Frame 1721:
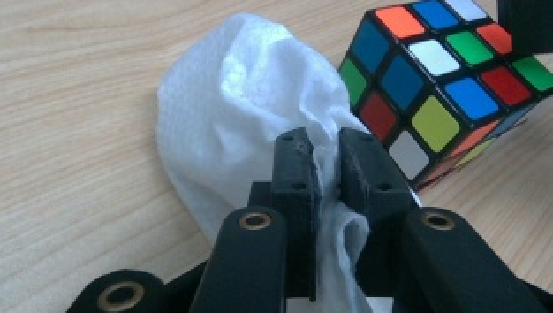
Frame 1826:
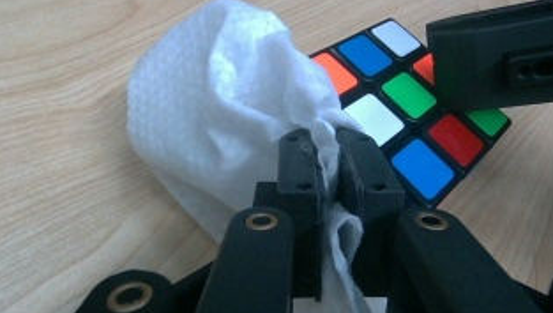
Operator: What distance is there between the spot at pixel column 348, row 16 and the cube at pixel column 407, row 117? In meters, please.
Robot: About 0.138 meters
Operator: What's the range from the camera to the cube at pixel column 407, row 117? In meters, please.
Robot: About 0.111 meters
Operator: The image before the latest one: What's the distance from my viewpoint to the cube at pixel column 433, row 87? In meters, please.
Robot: About 0.118 meters
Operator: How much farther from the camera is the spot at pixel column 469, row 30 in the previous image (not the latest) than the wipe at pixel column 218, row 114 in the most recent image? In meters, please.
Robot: 0.043 meters
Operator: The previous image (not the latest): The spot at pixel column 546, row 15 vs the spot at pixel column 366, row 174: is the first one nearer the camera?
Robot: No
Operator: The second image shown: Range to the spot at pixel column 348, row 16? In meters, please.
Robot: About 0.228 meters
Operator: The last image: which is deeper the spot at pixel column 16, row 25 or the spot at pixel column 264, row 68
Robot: The spot at pixel column 16, row 25
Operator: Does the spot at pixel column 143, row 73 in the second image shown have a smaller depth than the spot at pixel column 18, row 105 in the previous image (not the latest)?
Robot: Yes
